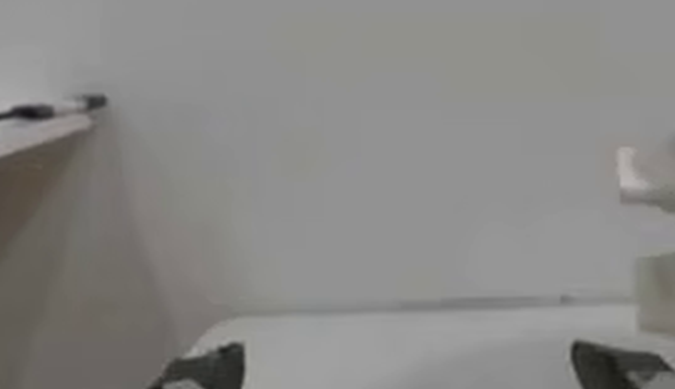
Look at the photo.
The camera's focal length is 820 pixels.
Input: Distance, pixel (38, 73) to pixel (165, 168) in centimetres?
Output: ~15.1 cm.
Input: What distance separates pixel (38, 73) from the camera in centimetres?
Output: ~78.4 cm.
Input: Depth reading at pixel (464, 243) in centimetres?
Output: ~73.4 cm.
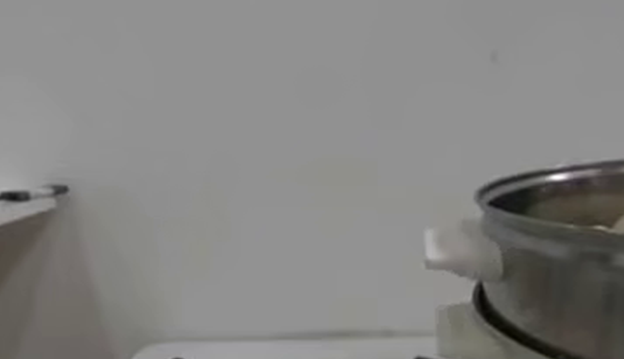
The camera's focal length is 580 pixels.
Input: Distance, pixel (107, 153) to pixel (427, 331) in centimetres?
Output: ~46.5 cm.
Input: What distance separates pixel (427, 331) from the camera in centimetres?
Output: ~72.2 cm.
Input: Depth reading at pixel (521, 219) in centimetres?
Output: ~31.7 cm.
